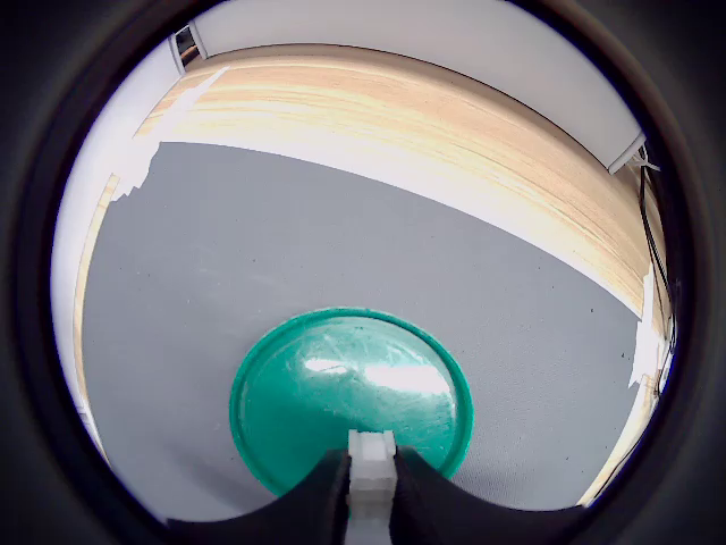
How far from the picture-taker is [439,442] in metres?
0.10

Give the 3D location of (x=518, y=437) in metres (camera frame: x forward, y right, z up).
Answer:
(0.099, 0.063, -0.064)

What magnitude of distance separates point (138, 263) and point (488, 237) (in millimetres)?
160

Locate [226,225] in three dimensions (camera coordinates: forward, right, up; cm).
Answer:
(11.7, -5.7, 2.3)

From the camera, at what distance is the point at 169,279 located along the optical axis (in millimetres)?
113

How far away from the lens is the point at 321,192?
0.12 meters

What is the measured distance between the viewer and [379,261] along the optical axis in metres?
0.11

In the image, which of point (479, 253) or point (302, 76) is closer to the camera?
point (479, 253)

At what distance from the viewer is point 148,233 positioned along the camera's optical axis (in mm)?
118

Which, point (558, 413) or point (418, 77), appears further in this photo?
point (418, 77)

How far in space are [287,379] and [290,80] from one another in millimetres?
151

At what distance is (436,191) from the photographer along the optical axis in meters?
0.12

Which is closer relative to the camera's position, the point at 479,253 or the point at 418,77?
the point at 479,253

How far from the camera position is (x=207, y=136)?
0.13 m

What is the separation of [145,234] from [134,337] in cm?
5.2

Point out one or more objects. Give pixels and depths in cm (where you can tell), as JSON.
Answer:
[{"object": "white terminal", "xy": [372, 467]}, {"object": "green lid", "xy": [339, 392], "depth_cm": 10.1}]

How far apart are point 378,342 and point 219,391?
0.06m

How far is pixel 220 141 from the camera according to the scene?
12.7 cm
